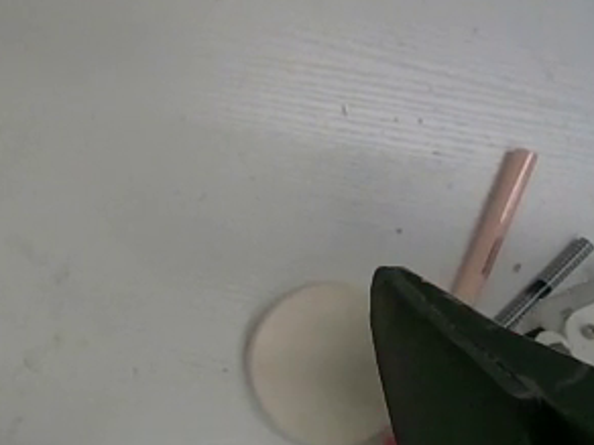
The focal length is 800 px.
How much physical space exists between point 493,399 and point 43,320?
350mm

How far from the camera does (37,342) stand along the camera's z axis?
0.407 meters

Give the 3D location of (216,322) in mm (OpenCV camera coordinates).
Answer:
(-44, 53, 428)

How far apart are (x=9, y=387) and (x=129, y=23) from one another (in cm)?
20.4

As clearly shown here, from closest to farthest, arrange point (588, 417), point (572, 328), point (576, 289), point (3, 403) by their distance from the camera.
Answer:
point (588, 417) < point (3, 403) < point (572, 328) < point (576, 289)

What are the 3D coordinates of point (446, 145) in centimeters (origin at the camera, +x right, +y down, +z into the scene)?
(8.1, -4.3, 45.7)

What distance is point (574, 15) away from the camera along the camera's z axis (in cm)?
47.5

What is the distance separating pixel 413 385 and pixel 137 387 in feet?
1.037

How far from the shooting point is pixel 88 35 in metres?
0.415

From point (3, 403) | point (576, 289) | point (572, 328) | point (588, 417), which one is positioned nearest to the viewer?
point (588, 417)

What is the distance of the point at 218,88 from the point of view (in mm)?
430

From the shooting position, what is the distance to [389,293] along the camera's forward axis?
5.51 inches

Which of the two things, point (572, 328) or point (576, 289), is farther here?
point (576, 289)

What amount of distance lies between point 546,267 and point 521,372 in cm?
38.8

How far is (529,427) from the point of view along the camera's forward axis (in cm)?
8.6

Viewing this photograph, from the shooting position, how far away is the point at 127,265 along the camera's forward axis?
0.418m

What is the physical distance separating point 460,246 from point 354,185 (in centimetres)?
6.8

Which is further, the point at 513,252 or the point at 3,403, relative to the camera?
the point at 513,252

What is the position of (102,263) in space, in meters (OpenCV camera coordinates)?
(-0.104, 0.022, 0.415)

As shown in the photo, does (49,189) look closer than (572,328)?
Yes

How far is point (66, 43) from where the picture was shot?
0.412 metres

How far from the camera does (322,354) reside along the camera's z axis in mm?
439
